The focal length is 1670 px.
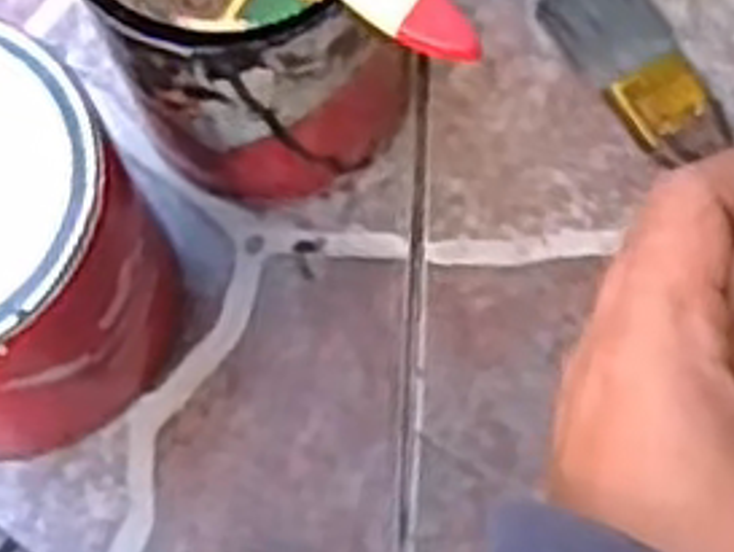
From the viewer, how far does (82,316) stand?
1.585ft

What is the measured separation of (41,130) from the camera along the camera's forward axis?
47.0 cm

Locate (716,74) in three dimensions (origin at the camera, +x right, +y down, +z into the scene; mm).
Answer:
(129, -74, 608)

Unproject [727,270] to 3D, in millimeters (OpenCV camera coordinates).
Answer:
(76, -1, 350)

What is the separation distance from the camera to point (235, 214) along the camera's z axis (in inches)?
23.47

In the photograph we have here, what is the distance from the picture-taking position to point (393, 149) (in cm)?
59.6

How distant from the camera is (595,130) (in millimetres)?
601

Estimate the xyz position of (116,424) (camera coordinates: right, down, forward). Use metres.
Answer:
(-0.084, 0.049, 0.573)

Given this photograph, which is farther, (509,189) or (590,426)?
(509,189)

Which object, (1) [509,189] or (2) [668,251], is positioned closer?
(2) [668,251]

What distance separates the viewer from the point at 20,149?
18.54 inches

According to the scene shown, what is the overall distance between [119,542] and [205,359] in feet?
0.218

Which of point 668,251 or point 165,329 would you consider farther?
point 165,329

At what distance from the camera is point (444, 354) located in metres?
0.580

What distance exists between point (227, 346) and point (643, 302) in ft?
0.825

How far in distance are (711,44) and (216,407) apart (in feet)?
0.736

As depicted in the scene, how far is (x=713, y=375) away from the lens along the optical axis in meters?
0.340

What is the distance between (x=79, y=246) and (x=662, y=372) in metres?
0.188

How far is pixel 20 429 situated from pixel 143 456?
0.138ft

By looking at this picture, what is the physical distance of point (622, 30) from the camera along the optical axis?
603mm

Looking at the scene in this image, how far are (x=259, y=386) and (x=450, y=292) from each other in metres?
0.073
